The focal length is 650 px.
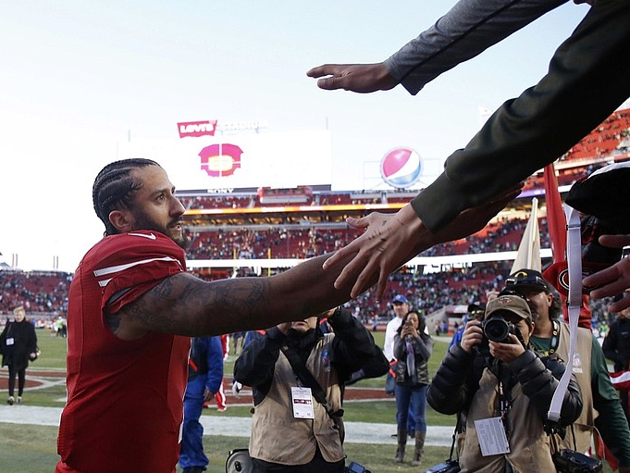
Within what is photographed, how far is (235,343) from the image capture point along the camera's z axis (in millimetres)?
24642

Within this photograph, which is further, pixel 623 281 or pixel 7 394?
pixel 7 394

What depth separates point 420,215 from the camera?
131 cm

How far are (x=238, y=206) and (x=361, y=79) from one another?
187 feet

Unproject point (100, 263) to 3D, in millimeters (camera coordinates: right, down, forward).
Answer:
(-780, 98, 2342)

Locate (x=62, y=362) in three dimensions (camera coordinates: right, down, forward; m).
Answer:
(-8.12, 4.04, 20.70)

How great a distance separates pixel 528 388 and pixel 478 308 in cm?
103

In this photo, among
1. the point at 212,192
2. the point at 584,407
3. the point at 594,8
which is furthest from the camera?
the point at 212,192

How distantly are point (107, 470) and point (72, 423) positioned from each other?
216 mm

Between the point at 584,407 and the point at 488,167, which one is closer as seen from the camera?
the point at 488,167

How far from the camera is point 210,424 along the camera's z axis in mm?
10094

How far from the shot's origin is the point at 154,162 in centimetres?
293

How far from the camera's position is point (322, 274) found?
79.9 inches

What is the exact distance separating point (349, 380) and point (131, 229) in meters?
2.57

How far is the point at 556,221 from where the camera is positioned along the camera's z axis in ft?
23.0

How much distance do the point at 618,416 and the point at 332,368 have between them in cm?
189

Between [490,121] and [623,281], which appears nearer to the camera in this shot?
[490,121]

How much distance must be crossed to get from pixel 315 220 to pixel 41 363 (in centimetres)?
4105

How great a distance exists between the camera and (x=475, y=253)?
166 feet

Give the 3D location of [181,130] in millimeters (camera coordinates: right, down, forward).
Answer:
(-12070, -9637, 58437)

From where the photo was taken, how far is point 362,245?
1.39 meters

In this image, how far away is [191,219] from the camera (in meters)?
58.8

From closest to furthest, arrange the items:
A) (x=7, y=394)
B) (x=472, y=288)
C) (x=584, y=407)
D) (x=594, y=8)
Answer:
(x=594, y=8)
(x=584, y=407)
(x=7, y=394)
(x=472, y=288)
